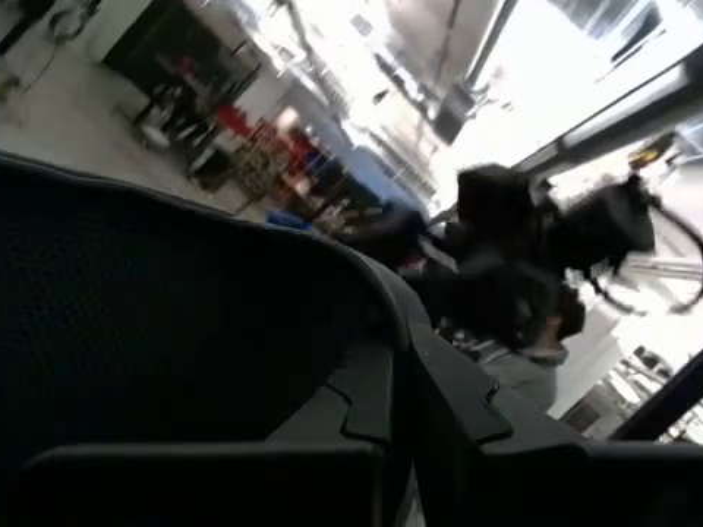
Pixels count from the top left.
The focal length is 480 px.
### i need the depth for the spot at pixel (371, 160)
5499 millimeters

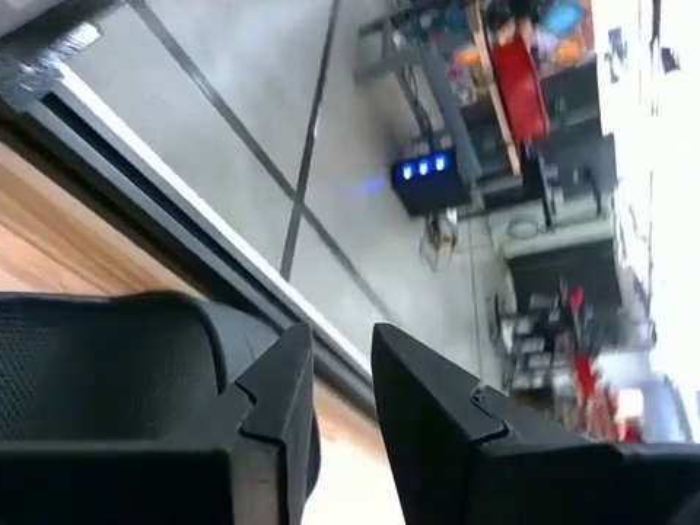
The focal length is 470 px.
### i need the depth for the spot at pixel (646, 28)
3650 millimeters

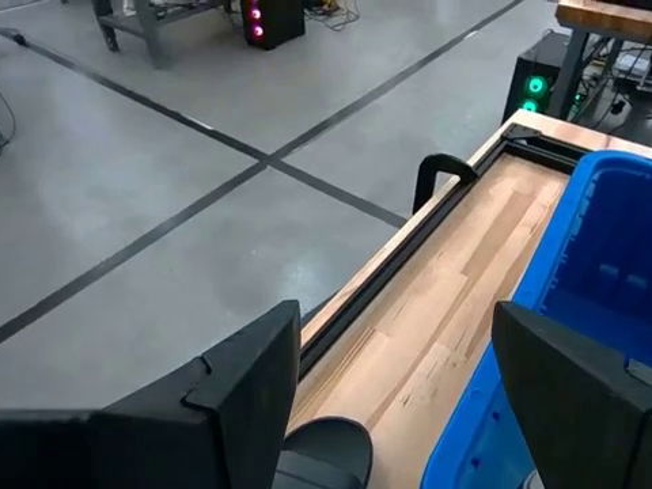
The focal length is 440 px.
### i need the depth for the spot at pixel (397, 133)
2597 millimeters

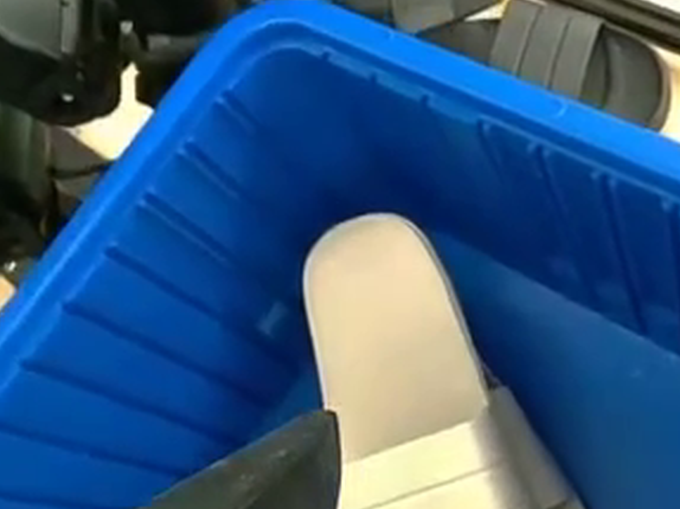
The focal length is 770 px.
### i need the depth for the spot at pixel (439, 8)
436 millimeters

